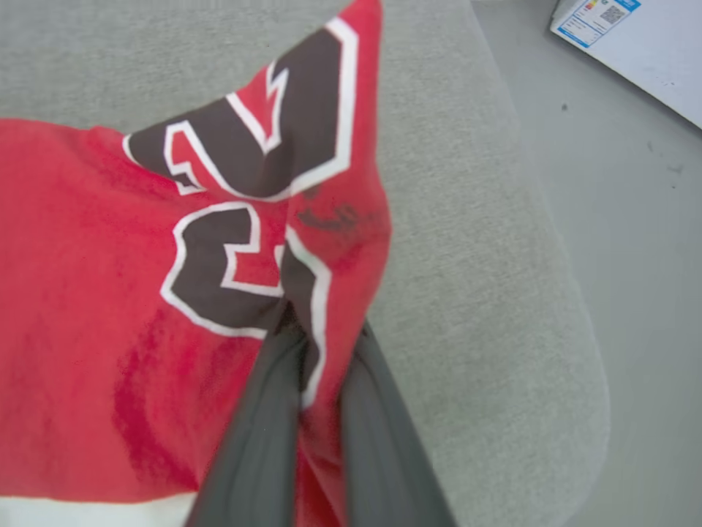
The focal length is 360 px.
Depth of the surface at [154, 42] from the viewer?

15.8 cm

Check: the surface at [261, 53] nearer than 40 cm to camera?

yes

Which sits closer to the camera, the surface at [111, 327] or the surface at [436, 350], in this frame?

the surface at [111, 327]

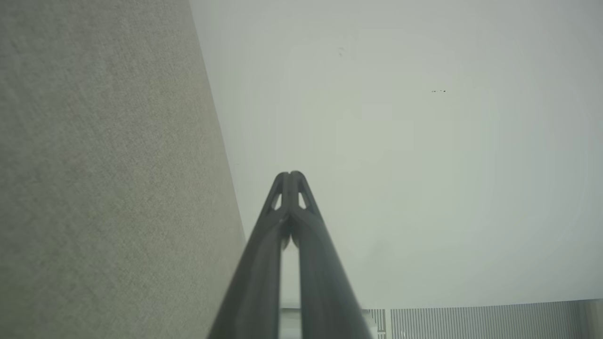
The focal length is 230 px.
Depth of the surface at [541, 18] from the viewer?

49.9 cm

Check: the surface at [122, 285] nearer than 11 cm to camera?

no

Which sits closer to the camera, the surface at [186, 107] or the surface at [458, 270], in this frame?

the surface at [186, 107]

